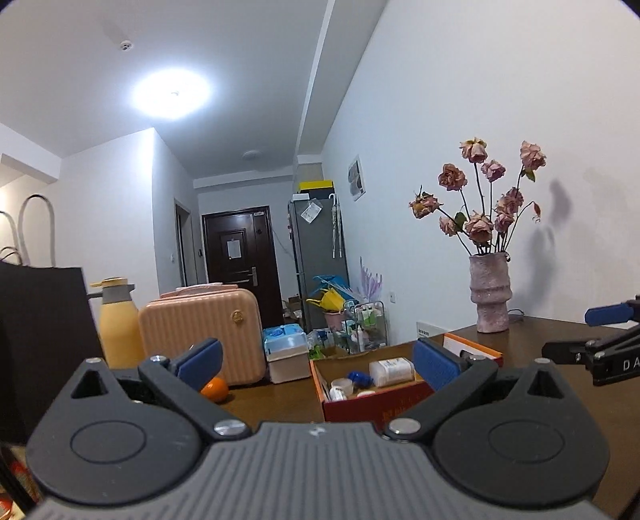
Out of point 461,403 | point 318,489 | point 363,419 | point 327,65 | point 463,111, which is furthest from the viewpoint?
point 327,65

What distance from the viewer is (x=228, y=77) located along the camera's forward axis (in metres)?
2.140

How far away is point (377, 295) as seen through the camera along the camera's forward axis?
2.489 metres

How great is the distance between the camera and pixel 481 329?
0.813 meters

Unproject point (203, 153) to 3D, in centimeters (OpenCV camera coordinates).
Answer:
(-157.5, -154.0, 363.9)

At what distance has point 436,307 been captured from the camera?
1557mm

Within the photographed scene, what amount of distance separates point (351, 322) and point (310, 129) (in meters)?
2.219

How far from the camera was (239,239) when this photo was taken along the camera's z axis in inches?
194.65

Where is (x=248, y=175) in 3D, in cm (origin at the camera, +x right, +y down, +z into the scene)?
(-117.6, -151.9, 471.4)

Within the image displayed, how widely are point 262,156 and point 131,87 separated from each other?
8.015 ft

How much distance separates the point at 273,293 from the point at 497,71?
181.63 inches

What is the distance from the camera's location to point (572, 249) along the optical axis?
642 millimetres

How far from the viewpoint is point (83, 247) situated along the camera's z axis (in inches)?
95.63

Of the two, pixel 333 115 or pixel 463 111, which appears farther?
pixel 333 115

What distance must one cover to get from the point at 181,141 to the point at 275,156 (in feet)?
4.994

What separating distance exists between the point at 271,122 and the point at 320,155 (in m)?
0.973

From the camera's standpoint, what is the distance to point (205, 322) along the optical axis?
2.136 ft

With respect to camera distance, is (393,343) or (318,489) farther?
(393,343)

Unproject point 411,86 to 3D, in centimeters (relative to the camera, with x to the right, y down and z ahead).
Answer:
(50.3, -98.9, 136.6)

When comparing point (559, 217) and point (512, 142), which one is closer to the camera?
point (559, 217)

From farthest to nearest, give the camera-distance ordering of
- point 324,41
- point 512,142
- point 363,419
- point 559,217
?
point 324,41
point 512,142
point 559,217
point 363,419

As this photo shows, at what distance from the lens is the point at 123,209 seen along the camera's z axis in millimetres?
2543

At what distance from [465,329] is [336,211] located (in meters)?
2.645
